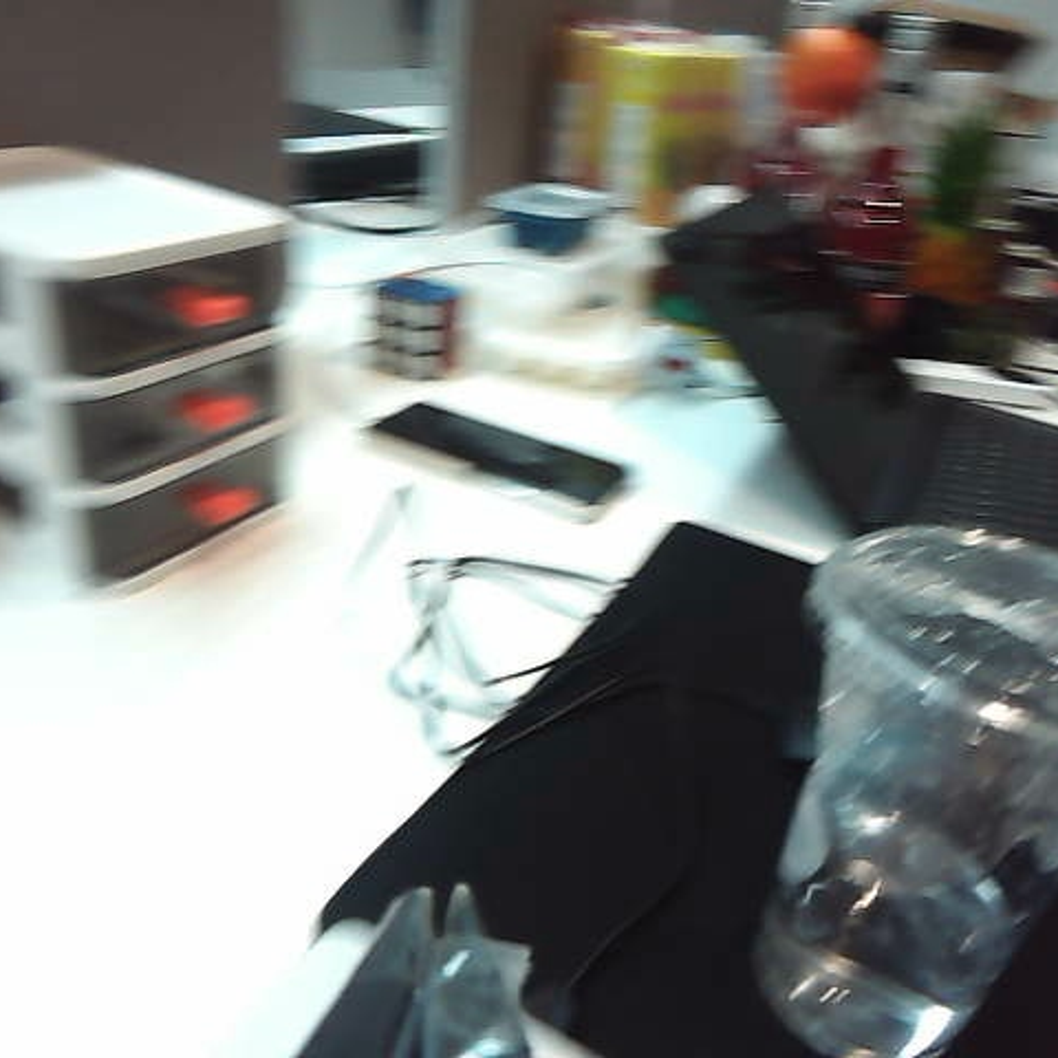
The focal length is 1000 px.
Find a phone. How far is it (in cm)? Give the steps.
Pixel: (499, 455)
Endpoints: (386, 415), (622, 494)
Size in pixels = sqrt((622 - 386)^2 + (494 - 415)^2) = 249 px
Actual size ≈ 16.4 cm
Depth = focal length * actual size / size in pixels = 1000 * 16.4 / 249 = 65.9 cm
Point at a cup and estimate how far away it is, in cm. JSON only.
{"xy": [959, 774], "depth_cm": 23.9}
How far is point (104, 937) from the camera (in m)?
0.31
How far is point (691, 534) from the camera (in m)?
0.57
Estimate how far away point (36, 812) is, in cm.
34.6
